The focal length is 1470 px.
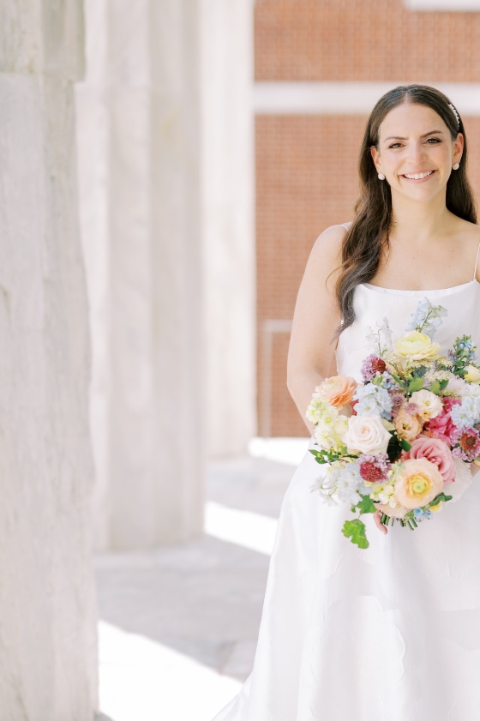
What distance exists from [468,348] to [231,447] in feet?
31.6

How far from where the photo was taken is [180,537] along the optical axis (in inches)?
359

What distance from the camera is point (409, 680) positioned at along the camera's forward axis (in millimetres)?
3538

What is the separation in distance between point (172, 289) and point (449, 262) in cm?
523

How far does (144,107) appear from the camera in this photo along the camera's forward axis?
8.85 meters

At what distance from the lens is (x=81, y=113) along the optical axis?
8.80 meters

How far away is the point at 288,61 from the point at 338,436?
1567 centimetres

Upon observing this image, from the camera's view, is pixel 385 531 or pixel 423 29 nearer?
pixel 385 531

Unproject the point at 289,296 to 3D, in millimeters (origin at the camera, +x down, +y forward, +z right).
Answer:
(-812, 18691, 624)

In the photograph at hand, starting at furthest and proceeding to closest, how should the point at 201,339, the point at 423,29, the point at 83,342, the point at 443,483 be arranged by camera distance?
the point at 423,29, the point at 201,339, the point at 83,342, the point at 443,483

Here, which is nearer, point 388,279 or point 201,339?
point 388,279

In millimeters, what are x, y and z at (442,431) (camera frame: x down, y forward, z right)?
(166, 3414, 471)

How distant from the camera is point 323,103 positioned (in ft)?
61.1

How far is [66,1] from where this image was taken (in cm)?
541

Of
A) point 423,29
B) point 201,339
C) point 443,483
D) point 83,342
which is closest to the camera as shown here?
point 443,483

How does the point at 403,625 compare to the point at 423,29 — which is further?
the point at 423,29

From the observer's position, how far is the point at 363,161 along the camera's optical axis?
3.88 m

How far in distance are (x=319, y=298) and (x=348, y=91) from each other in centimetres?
1509

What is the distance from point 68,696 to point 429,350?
2.57 metres

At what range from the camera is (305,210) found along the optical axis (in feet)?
61.6

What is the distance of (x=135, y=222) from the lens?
28.8ft

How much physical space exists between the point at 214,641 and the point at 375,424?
3.69 m

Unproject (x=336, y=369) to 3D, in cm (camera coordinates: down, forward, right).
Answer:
(2, 391, 26)
